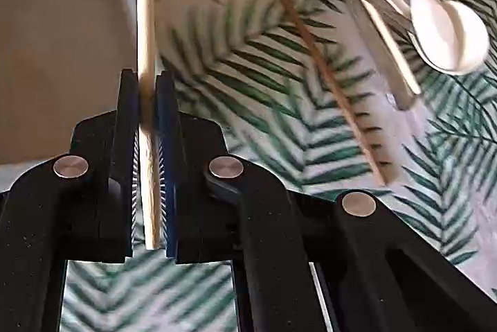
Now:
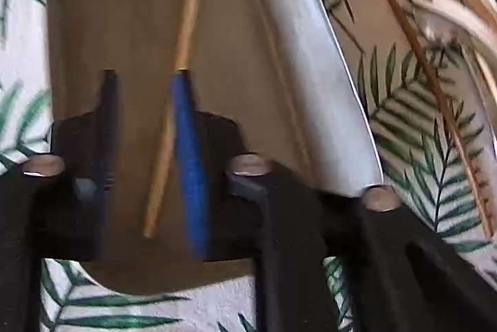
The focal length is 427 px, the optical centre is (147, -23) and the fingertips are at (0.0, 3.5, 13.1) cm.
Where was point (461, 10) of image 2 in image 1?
out of view
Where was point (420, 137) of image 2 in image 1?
[282, 79]
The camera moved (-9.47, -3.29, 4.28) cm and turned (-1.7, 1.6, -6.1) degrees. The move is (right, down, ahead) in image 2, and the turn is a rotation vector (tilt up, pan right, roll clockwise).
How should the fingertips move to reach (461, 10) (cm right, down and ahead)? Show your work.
Same point in image 1: out of view, so can't triangulate
Depth ≈ 23.2 cm
Right of the camera ≈ 21.3 cm
Down from the camera ≈ 2.2 cm
From the fingertips = (right, down, depth) - fingertips = (21.3, 2.2, 23.2) - (0.0, 3.5, 13.1) = (21.3, -1.3, 10.1) cm
Between the fingers? no
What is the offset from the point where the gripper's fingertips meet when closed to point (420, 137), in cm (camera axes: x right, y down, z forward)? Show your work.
Same point in image 1: (282, 79)
Lens distortion: too large to triangulate
Depth ≈ 20.2 cm
Right of the camera ≈ 16.2 cm
Down from the camera ≈ 9.4 cm
From the fingertips = (right, down, depth) - fingertips = (16.2, 9.4, 20.2) - (0.0, 3.5, 13.1) = (16.2, 5.9, 7.1) cm
Between the fingers? no
